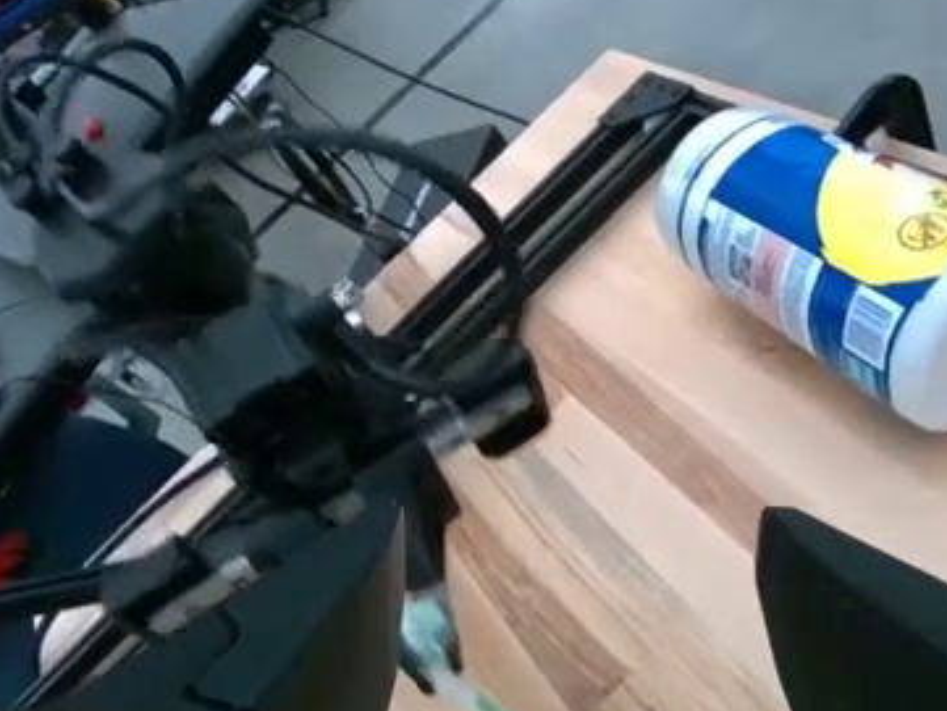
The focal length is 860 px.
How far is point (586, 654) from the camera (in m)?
0.481
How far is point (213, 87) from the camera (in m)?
1.009
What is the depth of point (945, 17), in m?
1.836
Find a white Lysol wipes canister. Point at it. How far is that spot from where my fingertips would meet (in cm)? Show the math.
Where the fingertips would meet: at (586, 541), depth ≈ 10.9 cm
White Lysol wipes canister: at (911, 282), depth ≈ 38.1 cm
Forward = object depth − fingertip depth = 38.1 − 10.9 = 27.2 cm
Right of the fingertips ≈ 17.2 cm
Down from the fingertips ≈ -6.9 cm
Straight-line distance = √(forward² + right² + down²) = √(27.2² + 17.2² + (-6.9)²) = 32.9 cm
